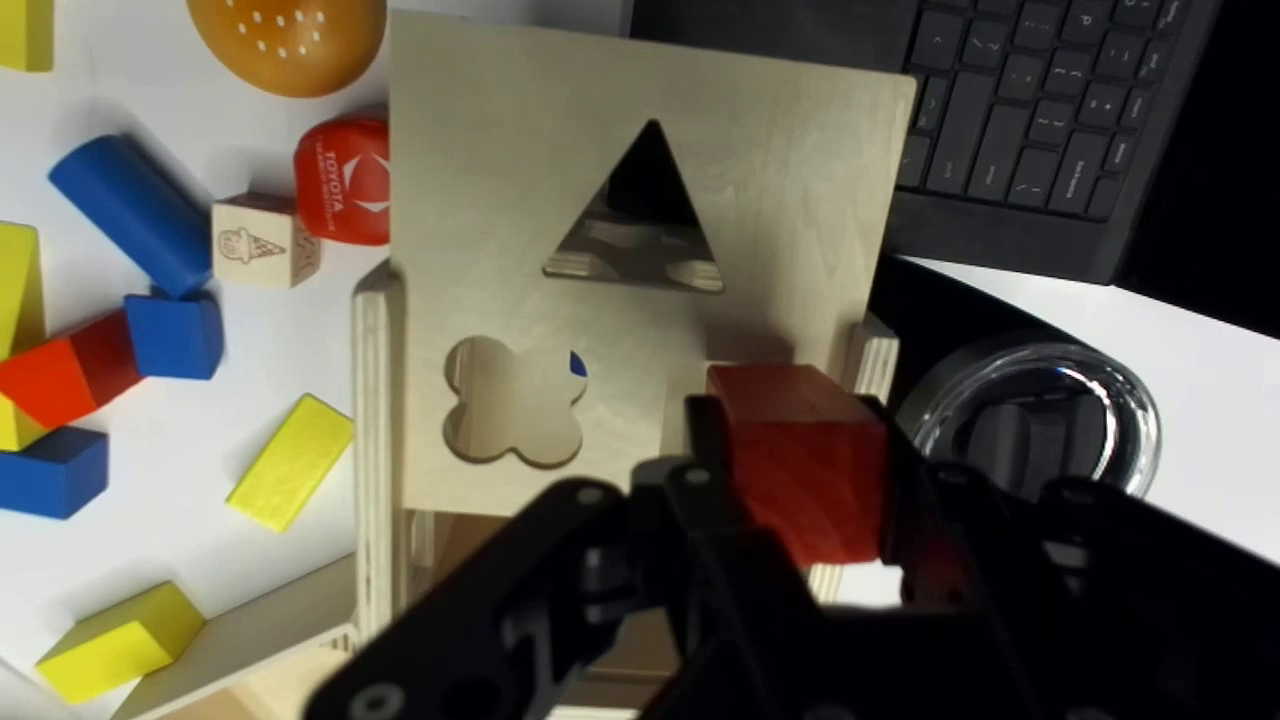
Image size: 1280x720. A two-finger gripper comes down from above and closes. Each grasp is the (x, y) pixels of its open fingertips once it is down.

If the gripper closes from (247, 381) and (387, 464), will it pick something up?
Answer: No

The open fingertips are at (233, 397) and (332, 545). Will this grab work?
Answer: No

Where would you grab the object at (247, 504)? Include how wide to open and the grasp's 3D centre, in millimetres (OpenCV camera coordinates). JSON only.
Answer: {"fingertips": [[240, 438], [340, 497]], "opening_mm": 51, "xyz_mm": [-163, 49, 338]}

